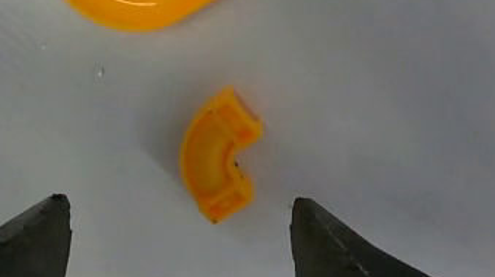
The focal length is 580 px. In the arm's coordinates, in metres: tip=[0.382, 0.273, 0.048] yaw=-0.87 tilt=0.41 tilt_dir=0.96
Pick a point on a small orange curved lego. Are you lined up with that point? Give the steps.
Small orange curved lego: at (224, 127)
Going straight down, the gripper lands at: (192, 160)
Error right in the picture: about 0.010 m
Error up in the picture: about 0.013 m
Picture right, in the arm's axes = (cos(yaw), sin(yaw)) = (cos(-0.87), sin(-0.87)) = (0.645, -0.764)
Picture up, in the arm's axes = (-sin(yaw), cos(yaw)) = (0.764, 0.645)
Move = error right * picture right + error up * picture up = 0.010 * (0.645, -0.764) + 0.013 * (0.764, 0.645) = (0.016, 0.001) m
Goal = tip + move = (0.382, 0.273) + (0.016, 0.001) = (0.398, 0.274) m
Distance to move = sqrt(0.016^2 + 0.001^2) = 0.016 m
Lined up (within 0.02 m)? 0.016 < 0.02, so yes
